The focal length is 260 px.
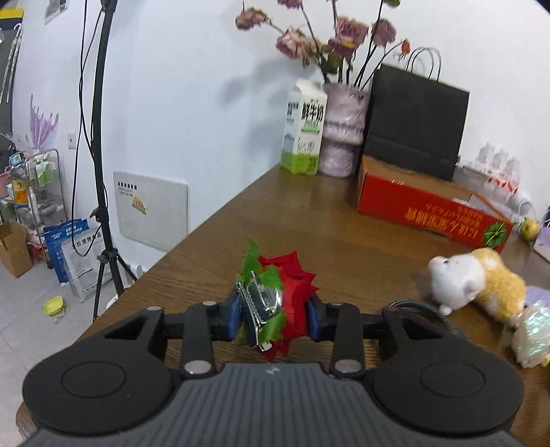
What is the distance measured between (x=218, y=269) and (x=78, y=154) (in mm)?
1297

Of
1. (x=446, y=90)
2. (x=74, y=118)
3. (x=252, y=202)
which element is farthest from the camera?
(x=74, y=118)

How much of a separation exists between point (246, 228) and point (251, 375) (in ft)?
0.905

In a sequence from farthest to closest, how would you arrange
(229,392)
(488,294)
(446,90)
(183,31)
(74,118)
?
1. (74,118)
2. (183,31)
3. (446,90)
4. (488,294)
5. (229,392)

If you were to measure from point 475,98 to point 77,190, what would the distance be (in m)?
1.796

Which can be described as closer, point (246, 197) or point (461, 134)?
point (246, 197)

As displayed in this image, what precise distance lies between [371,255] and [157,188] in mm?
883

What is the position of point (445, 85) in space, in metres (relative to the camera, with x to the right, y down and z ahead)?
(0.430, -0.361, 0.460)

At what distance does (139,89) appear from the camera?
79.4 cm

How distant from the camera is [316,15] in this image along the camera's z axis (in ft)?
1.829

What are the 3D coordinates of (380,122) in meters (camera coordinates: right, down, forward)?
(0.264, -0.264, 0.557)

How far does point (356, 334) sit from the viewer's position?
77mm

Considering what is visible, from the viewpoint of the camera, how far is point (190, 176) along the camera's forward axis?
888mm

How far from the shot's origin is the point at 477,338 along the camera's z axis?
17.9cm

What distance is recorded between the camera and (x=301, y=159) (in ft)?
1.971

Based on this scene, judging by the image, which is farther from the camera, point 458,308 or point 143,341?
point 458,308

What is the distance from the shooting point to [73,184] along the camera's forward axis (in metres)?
1.097

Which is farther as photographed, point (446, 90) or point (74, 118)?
point (74, 118)

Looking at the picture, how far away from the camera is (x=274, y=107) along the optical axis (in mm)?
715

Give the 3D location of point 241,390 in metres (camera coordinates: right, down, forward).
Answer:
(-0.007, 0.037, 0.051)

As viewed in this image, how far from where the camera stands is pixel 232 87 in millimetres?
719

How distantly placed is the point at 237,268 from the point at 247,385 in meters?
0.201

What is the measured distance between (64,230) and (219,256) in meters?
1.263
